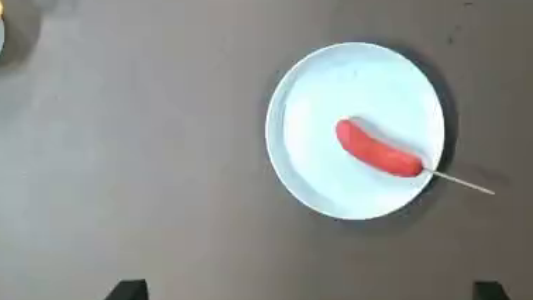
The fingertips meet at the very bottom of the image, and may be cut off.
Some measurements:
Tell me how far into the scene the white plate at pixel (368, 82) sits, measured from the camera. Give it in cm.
About 57.2 centimeters.

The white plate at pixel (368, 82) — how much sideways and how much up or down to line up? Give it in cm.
Needs 3.2 centimeters right and 2.0 centimeters up to point at the white plate at pixel (368, 82).

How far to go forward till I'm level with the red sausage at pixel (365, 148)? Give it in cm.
Approximately 39.6 centimeters.

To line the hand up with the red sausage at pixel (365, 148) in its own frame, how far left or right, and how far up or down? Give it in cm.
In the end effector's frame, pointing the fingers straight at the red sausage at pixel (365, 148) calls for a shift of 2.9 centimeters right and 4.5 centimeters down.

